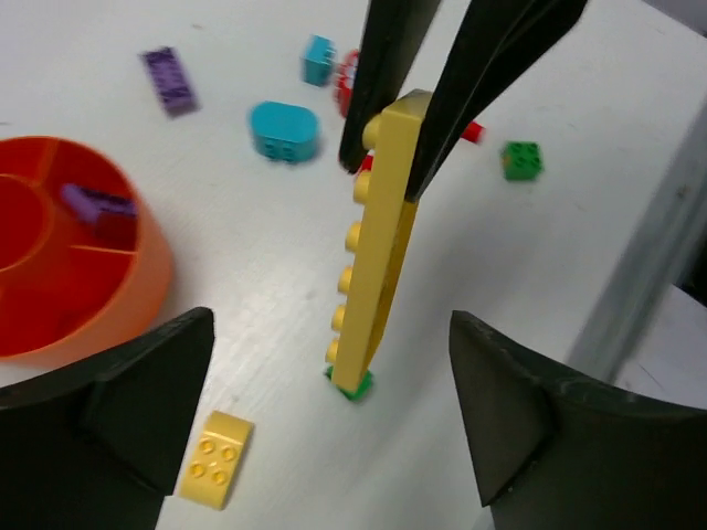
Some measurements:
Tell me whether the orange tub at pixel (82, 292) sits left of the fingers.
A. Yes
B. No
A
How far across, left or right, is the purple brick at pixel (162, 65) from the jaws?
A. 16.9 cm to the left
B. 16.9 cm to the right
A
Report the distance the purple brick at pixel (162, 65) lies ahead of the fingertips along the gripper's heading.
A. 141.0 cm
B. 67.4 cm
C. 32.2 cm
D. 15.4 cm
C
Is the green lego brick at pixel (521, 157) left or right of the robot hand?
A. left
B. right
B
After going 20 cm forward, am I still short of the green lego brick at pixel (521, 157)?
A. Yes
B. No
A
